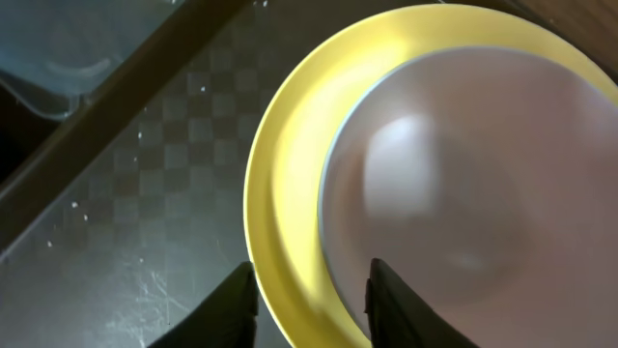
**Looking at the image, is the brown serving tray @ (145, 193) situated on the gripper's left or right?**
left

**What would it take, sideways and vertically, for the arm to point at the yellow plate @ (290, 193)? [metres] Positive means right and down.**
(-0.008, -0.001)

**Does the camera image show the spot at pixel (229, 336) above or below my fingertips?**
below

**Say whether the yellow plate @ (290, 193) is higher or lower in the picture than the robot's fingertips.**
higher

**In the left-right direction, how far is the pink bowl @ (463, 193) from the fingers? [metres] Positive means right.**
0.072

